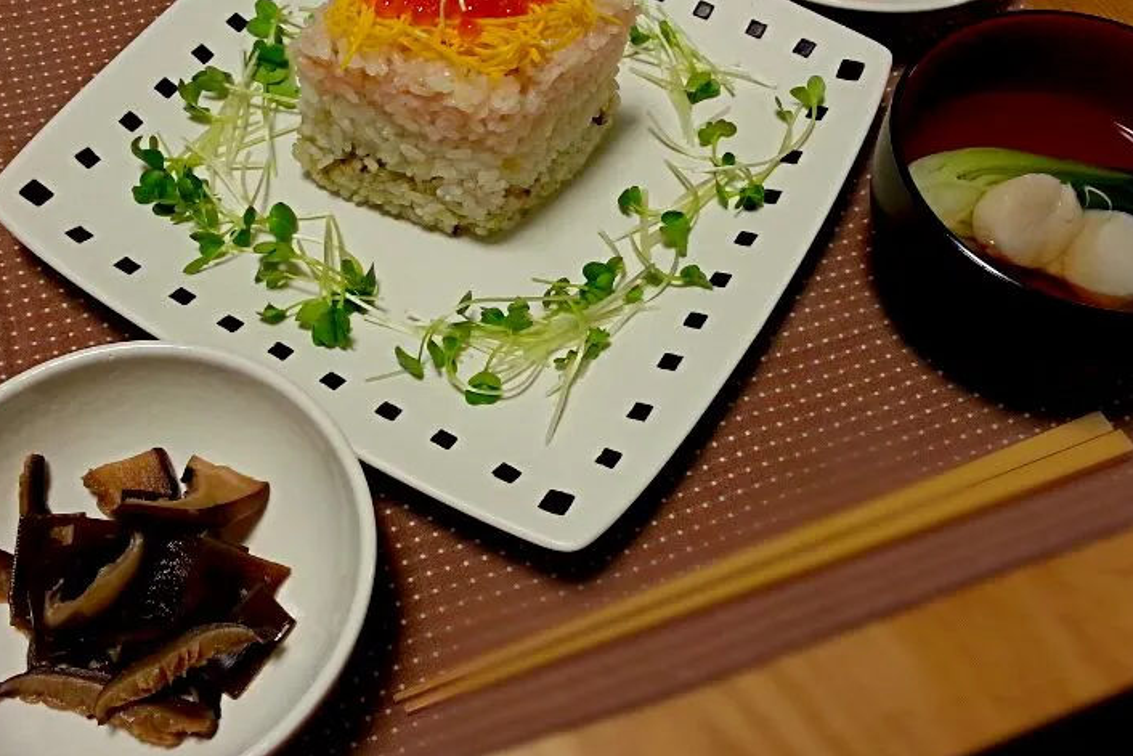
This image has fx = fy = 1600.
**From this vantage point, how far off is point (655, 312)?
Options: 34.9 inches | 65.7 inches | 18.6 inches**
18.6 inches

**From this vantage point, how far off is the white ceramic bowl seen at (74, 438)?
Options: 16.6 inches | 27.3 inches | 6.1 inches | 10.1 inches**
16.6 inches

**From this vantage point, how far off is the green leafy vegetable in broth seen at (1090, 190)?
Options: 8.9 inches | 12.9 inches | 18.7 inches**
18.7 inches

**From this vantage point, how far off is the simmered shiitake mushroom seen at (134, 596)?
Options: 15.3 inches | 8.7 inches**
15.3 inches

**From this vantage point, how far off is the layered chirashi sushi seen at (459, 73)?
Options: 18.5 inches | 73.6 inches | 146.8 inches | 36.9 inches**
18.5 inches

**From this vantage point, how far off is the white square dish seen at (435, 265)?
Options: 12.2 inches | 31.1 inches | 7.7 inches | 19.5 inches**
19.5 inches

